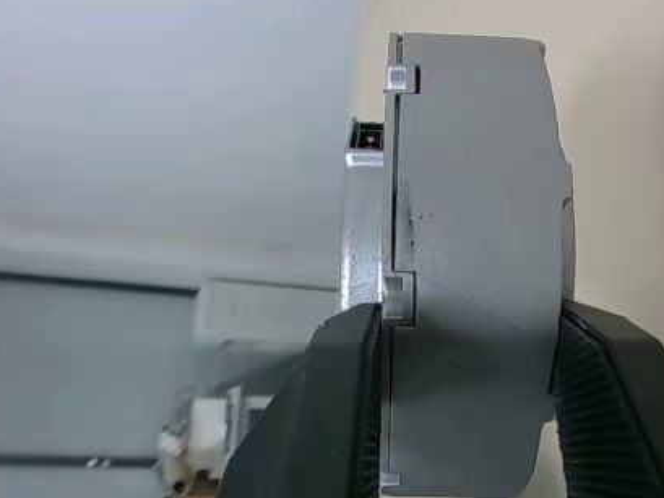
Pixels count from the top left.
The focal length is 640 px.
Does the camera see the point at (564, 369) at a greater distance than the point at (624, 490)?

yes

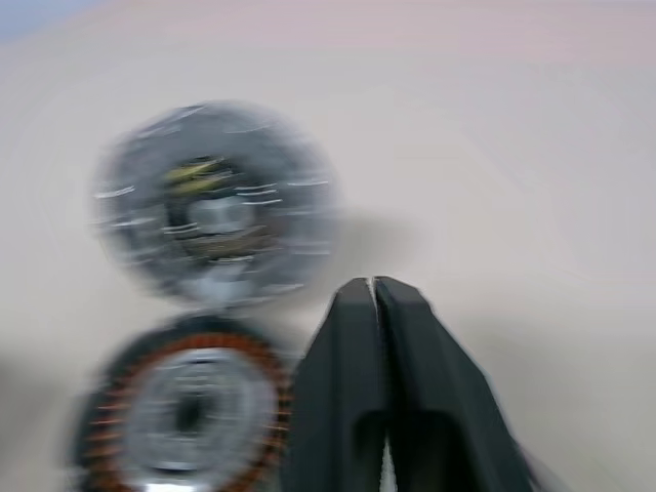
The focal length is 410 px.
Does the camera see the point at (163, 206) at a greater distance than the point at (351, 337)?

yes

